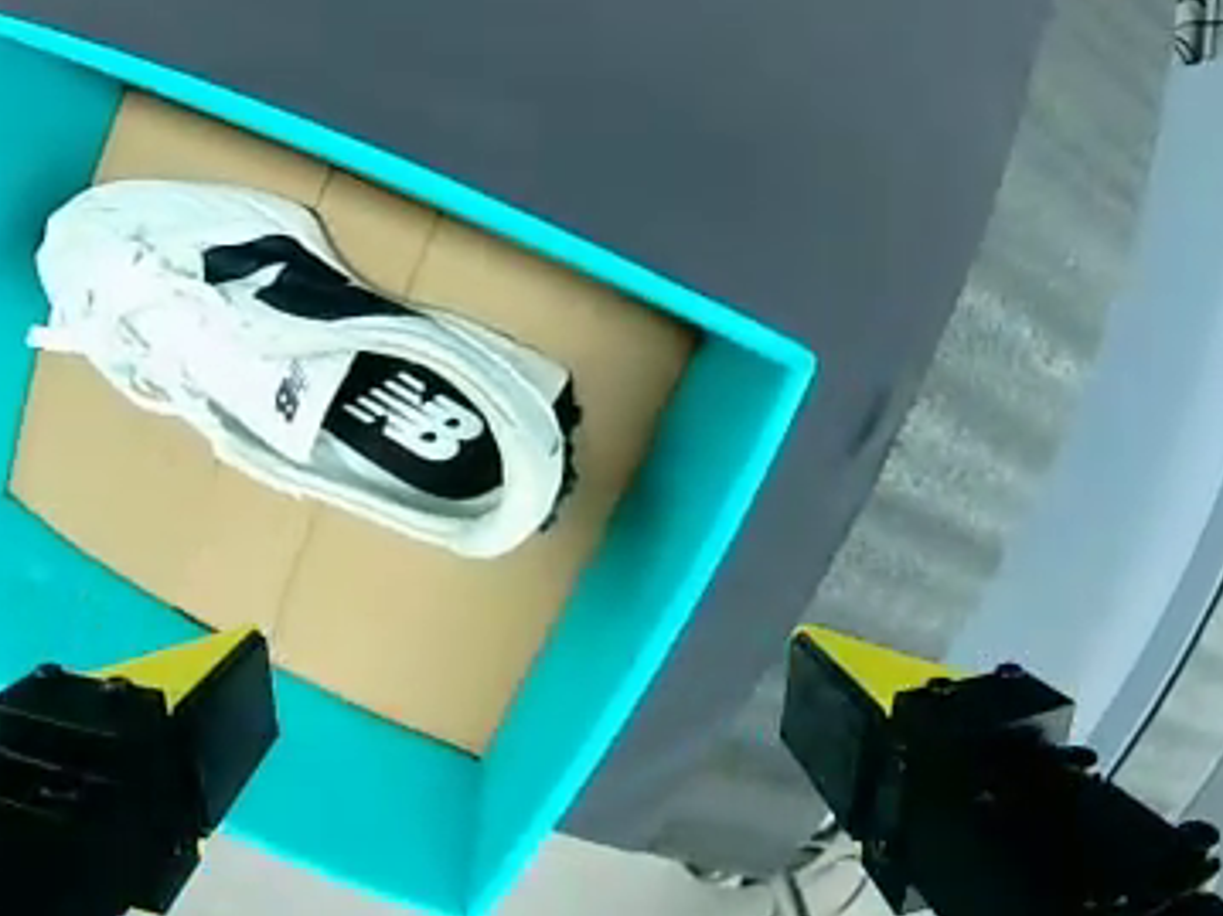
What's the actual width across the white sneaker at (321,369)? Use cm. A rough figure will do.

Best guess: 9 cm.

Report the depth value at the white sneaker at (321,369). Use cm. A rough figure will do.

I'd say 27 cm.

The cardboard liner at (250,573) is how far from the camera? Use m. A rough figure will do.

Estimated at 0.38 m.

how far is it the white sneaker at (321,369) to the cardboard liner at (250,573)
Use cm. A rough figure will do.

About 18 cm.

